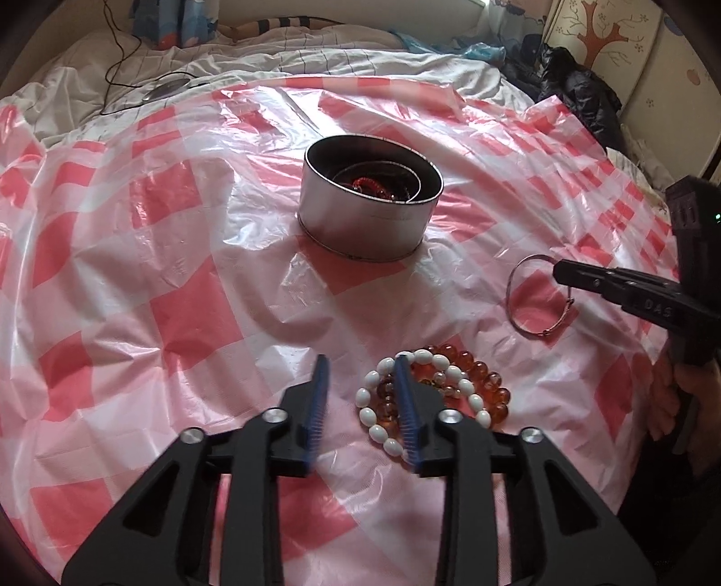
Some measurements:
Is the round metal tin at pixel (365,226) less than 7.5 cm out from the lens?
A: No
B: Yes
A: No
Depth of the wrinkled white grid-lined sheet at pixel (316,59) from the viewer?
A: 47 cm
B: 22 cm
A: 47 cm
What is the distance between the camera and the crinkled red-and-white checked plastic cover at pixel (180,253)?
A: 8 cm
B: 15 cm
B: 15 cm
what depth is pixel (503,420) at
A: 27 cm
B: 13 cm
B: 13 cm
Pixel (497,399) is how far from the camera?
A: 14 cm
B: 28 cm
A: 14 cm
